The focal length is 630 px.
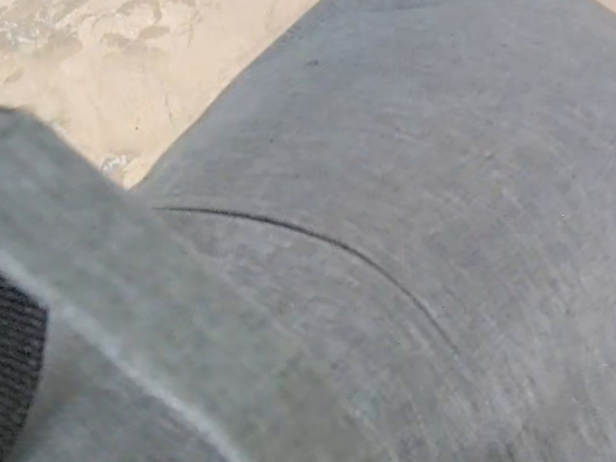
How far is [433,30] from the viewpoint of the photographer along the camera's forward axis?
312 mm

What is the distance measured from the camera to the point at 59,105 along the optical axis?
41.6 cm

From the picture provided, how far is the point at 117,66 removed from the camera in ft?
1.355

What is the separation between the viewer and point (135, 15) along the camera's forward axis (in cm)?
42.5

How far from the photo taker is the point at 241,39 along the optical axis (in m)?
0.391

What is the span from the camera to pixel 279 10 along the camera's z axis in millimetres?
391
